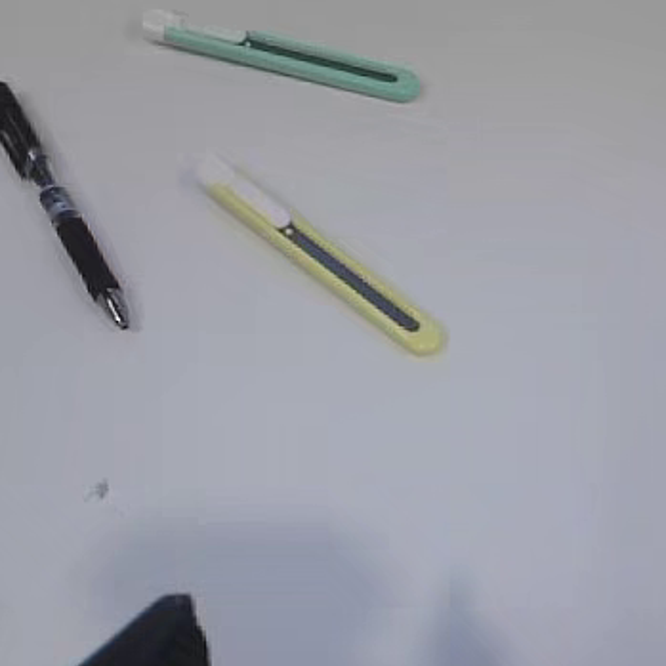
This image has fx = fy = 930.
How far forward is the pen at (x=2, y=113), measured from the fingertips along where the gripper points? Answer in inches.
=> Roughly 12.7 in.
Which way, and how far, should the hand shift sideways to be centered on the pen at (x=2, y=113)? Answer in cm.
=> Looks like 18.1 cm to the left.
